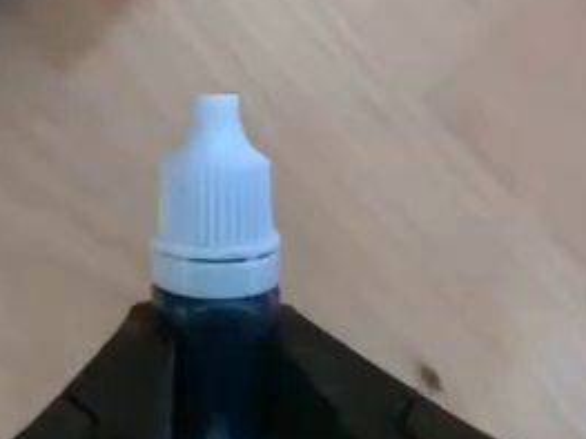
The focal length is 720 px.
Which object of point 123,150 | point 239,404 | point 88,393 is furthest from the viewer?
point 123,150

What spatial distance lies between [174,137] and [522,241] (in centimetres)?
6.9

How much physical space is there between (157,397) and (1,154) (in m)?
0.086

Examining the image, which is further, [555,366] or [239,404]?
[555,366]

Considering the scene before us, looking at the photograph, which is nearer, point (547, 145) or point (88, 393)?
point (88, 393)

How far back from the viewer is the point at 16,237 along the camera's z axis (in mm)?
141

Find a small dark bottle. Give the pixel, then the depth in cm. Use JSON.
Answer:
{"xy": [217, 308], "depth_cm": 9.3}

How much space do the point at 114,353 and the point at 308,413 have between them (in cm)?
2.3

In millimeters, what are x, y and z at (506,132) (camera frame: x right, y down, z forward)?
(39, -16, 146)

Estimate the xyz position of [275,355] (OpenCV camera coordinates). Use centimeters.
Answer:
(-0.3, 1.7, 9.1)

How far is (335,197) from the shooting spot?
0.145 m

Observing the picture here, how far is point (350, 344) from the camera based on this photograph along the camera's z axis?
0.485ft

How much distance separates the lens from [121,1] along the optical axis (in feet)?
0.454

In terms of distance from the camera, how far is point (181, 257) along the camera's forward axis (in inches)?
3.70

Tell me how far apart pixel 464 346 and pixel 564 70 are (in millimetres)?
55

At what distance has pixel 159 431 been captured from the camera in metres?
0.068

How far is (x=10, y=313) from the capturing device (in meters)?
0.142

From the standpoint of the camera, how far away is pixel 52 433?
6.3 cm
